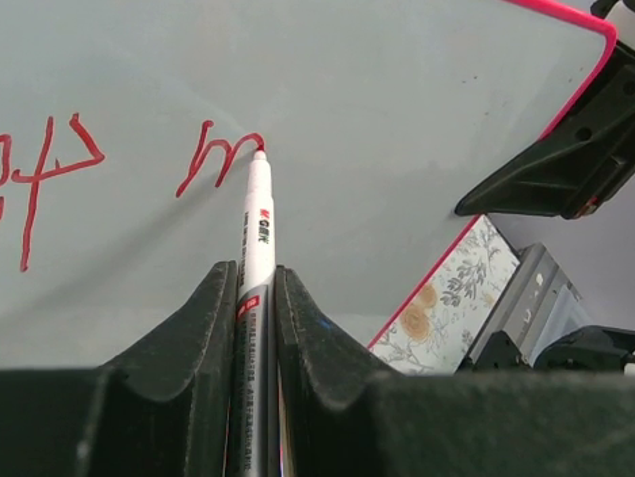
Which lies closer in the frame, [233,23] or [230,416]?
[230,416]

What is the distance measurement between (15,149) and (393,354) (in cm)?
40.7

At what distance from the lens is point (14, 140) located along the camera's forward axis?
0.137 meters

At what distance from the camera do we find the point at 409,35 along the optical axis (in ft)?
0.640

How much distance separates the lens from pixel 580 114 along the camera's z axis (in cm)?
31.8

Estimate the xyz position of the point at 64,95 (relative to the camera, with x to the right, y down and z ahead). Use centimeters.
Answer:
(-6.9, -3.9, 13.6)

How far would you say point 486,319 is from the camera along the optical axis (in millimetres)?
609

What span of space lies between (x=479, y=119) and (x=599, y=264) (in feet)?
1.776

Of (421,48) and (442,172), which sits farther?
(442,172)

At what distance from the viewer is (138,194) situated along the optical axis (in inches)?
7.00

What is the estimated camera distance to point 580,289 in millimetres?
753

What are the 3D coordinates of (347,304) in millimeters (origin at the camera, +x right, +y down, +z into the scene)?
(18, 41, 344)

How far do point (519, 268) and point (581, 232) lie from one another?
0.319ft

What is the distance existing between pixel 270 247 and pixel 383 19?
0.092m

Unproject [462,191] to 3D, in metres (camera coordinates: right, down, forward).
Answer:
(0.084, -0.028, 0.319)

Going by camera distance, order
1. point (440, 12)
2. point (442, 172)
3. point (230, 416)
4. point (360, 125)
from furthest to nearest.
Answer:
point (442, 172)
point (360, 125)
point (440, 12)
point (230, 416)

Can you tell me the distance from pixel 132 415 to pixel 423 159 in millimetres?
243

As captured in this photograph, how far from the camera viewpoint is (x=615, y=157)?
1.086 ft

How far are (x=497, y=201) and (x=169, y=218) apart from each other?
0.216 meters

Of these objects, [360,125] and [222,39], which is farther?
[360,125]

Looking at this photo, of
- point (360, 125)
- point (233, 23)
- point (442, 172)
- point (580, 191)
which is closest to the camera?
point (233, 23)

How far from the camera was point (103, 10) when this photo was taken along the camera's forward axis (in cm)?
12.6

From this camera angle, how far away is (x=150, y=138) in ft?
0.536
